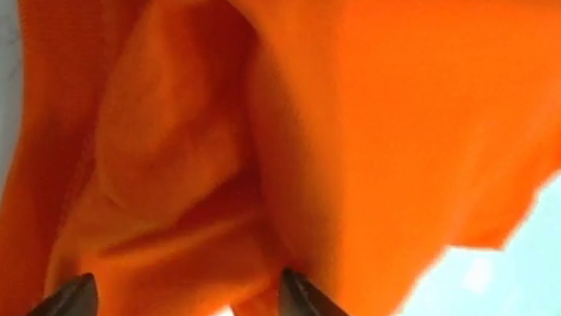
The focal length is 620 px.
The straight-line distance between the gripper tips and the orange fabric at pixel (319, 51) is 0.064 m.
